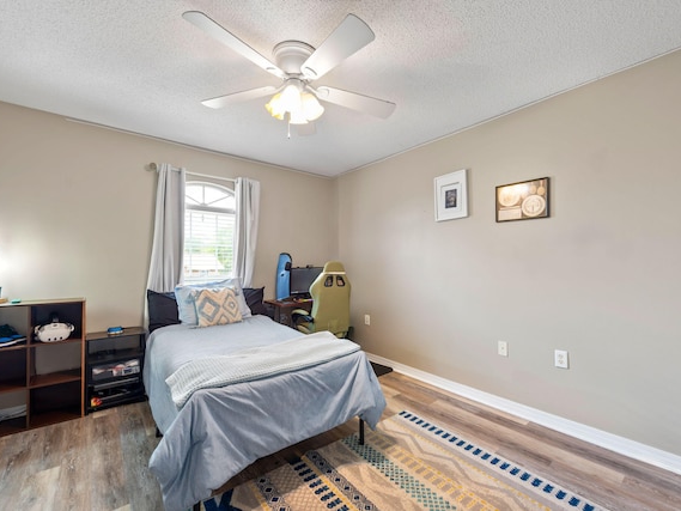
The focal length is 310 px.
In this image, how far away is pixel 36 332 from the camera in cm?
243

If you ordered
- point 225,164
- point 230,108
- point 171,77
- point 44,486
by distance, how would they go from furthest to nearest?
point 225,164, point 230,108, point 171,77, point 44,486

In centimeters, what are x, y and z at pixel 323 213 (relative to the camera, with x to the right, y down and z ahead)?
(-24, -61, 456)

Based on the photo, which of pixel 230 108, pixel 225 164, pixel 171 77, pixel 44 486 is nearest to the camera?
pixel 44 486

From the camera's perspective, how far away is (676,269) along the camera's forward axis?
1.83 meters

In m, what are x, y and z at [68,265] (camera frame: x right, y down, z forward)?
(-2.37, 0.08, 2.79)

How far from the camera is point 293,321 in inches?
140

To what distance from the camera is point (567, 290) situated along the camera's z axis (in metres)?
2.27

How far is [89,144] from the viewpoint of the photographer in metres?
2.89

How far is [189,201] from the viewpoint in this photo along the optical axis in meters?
3.49

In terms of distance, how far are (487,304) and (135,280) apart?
333cm

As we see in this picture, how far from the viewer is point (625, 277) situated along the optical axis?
2.02 m

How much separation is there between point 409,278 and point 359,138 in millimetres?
1584

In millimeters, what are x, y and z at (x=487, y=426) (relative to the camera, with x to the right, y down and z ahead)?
(1117, 1293, 2333)

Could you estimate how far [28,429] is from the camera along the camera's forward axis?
7.60ft

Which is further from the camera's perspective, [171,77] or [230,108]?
[230,108]

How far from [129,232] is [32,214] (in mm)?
676

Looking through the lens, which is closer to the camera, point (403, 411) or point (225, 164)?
point (403, 411)

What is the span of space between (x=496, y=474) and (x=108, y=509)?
6.80 feet

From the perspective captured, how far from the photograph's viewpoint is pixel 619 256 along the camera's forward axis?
204 cm

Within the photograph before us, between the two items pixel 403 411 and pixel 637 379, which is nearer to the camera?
pixel 637 379

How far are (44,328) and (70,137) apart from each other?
1.65 meters

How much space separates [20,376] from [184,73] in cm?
264
